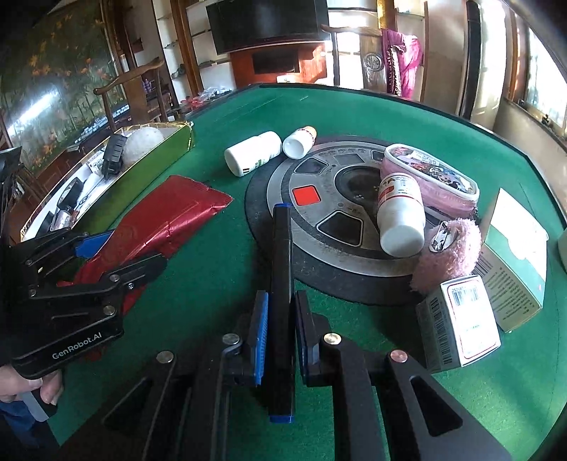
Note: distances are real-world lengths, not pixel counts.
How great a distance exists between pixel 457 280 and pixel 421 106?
1.654ft

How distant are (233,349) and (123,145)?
30.5 cm

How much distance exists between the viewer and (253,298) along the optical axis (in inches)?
5.44

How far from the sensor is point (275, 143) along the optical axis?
22.0cm

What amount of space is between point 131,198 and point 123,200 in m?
0.014

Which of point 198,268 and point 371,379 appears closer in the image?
point 371,379

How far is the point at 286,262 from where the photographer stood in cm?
13.7

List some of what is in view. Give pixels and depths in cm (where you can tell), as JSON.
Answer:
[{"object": "white bottle", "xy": [399, 212], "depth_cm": 12.1}, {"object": "dark wall screen", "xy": [266, 21]}, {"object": "round grey dial panel", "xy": [339, 212], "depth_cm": 17.5}, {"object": "pink fluffy puff", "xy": [449, 256], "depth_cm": 9.6}, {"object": "gold-edged open box", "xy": [156, 159], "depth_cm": 24.2}, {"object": "wooden chair", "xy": [372, 60]}]

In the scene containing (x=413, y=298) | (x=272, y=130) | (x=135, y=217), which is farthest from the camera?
(x=272, y=130)

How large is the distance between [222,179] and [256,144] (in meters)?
0.054

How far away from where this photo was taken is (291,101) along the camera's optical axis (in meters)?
0.404

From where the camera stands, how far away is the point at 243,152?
206 mm

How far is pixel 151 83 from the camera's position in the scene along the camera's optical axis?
211.0cm

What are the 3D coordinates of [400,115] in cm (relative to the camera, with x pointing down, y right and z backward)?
(-24.3, 23.4, -32.7)

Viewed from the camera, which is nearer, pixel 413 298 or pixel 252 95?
pixel 413 298

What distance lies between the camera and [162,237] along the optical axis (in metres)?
0.141

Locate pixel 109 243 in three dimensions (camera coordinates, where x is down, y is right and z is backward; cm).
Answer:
(0.2, -13.9, -13.8)

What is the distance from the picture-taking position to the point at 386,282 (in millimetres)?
132
